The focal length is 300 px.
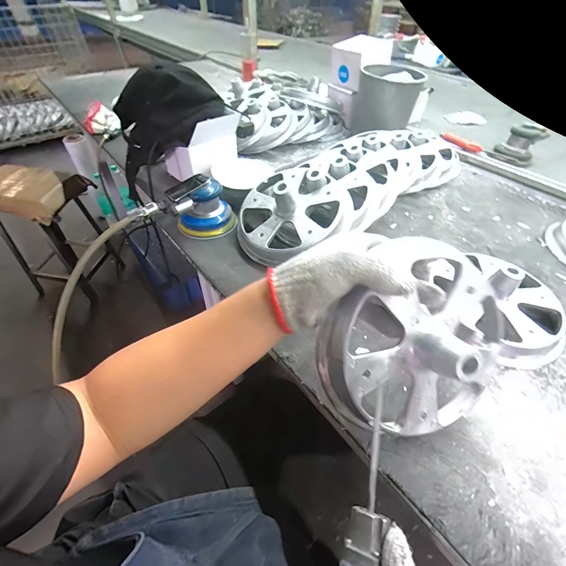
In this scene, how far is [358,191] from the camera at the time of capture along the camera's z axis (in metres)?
0.56

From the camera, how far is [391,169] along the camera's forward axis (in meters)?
0.61

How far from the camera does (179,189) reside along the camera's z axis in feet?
1.70

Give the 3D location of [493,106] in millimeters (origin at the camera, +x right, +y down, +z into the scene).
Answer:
(819, -688, 1155)

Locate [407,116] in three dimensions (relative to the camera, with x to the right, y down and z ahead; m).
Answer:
(0.354, -0.474, 0.842)

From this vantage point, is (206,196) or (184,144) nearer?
(206,196)

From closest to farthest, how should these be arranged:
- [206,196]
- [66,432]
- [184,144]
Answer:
1. [66,432]
2. [206,196]
3. [184,144]

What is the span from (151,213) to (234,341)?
0.34 meters

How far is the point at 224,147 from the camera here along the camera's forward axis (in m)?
0.66

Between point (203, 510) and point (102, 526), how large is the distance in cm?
11.6

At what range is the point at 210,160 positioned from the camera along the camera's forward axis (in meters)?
0.66

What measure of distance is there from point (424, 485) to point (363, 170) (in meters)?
0.51

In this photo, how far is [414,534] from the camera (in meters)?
0.83

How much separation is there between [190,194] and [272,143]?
0.36 meters

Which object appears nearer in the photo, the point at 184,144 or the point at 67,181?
the point at 184,144

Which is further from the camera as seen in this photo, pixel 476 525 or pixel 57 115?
pixel 57 115

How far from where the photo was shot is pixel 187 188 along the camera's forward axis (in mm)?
520

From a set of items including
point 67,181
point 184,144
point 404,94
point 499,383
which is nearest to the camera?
point 499,383

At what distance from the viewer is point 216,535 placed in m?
0.37

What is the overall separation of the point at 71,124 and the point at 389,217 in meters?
2.28

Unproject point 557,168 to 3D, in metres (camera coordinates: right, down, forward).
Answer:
(0.756, -0.316, 0.815)

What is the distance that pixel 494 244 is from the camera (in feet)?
1.91

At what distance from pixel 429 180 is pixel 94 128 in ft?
2.90
